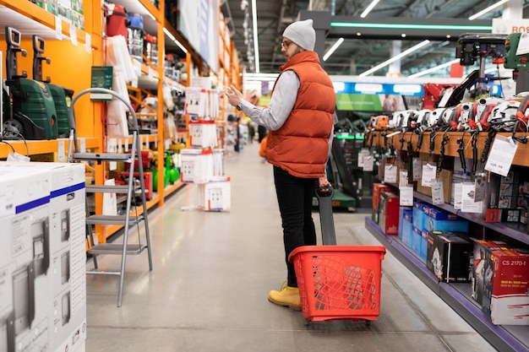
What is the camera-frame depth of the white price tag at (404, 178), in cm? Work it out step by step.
Edges: (402, 169), (403, 186)
True size parallel to the image plane ≈ 13.8 cm
Apparent size = √((403 - 402)² + (186 - 169)²) = 17 px
Focal length ≈ 500 px
Distance = focal length × true size / apparent size = 500 × 13.8 / 17 = 405.9 cm
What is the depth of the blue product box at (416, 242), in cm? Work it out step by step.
Edges: (416, 228), (416, 253)
True size parallel to the image plane ≈ 20.2 cm
Apparent size = 253 - 228 = 25 px
Distance = focal length × true size / apparent size = 500 × 20.2 / 25 = 404.0 cm
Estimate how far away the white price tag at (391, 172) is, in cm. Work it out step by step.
Edges: (390, 164), (390, 183)
True size parallel to the image plane ≈ 17.1 cm
Apparent size = 183 - 164 = 19 px
Distance = focal length × true size / apparent size = 500 × 17.1 / 19 = 450.0 cm
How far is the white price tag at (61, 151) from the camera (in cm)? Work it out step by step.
Edges: (61, 140), (62, 162)
True size parallel to the image plane ≈ 14.6 cm
Apparent size = √((62 - 61)² + (162 - 140)²) = 22 px
Distance = focal length × true size / apparent size = 500 × 14.6 / 22 = 331.8 cm
